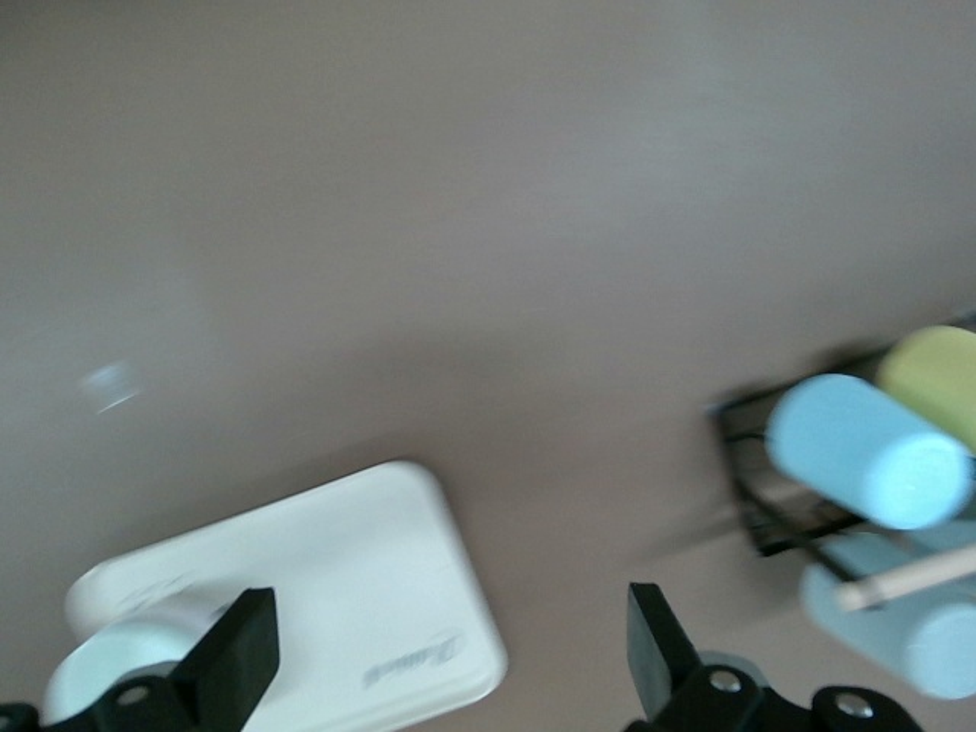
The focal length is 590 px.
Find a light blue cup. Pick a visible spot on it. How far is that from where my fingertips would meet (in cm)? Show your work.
Where the fingertips would meet: at (455, 596), depth ≈ 16.4 cm
Light blue cup: at (842, 438), depth ≈ 34.0 cm
Forward = object depth - fingertip depth = 34.0 - 16.4 = 17.6 cm
Right of the fingertips ≈ 21.3 cm
Down from the fingertips ≈ -2.4 cm
Distance = sqrt(forward^2 + right^2 + down^2) = sqrt(17.6^2 + 21.3^2 + (-2.4)^2) = 27.7 cm
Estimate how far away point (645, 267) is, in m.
0.448
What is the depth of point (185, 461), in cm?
46.7
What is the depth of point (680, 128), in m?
0.431
